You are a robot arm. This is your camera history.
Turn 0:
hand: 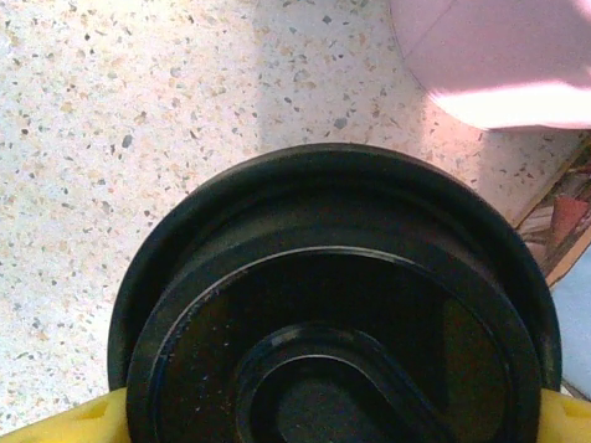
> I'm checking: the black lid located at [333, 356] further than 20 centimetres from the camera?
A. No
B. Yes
A. No
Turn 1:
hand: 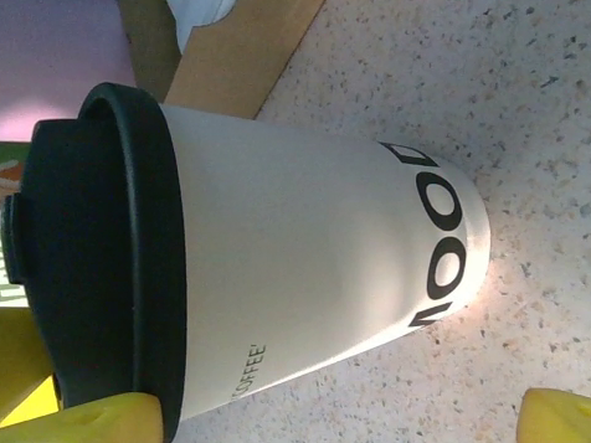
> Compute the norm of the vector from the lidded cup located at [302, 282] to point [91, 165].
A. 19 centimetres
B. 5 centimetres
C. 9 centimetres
B. 5 centimetres
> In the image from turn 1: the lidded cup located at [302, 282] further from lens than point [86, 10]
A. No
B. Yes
A. No
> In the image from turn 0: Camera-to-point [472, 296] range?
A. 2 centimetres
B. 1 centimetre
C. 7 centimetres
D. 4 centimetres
C. 7 centimetres
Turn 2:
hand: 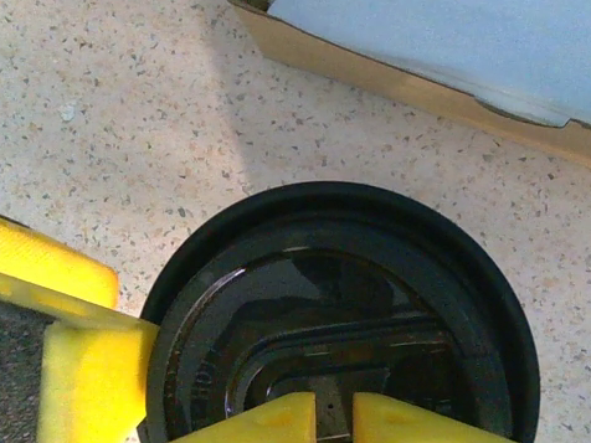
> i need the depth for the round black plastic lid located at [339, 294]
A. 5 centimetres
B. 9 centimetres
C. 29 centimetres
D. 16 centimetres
B. 9 centimetres
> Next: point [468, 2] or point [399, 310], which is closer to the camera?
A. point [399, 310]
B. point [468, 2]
A. point [399, 310]
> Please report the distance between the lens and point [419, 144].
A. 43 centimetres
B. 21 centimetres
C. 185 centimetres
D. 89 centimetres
B. 21 centimetres
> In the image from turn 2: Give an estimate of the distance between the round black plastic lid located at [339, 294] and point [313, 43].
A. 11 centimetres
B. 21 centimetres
A. 11 centimetres
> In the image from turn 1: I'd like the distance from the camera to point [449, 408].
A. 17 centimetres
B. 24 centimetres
A. 17 centimetres
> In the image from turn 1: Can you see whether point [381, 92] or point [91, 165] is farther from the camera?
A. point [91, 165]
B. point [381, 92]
B. point [381, 92]
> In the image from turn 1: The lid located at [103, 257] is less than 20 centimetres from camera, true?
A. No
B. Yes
B. Yes
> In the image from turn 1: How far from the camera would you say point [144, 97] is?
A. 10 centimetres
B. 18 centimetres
A. 10 centimetres
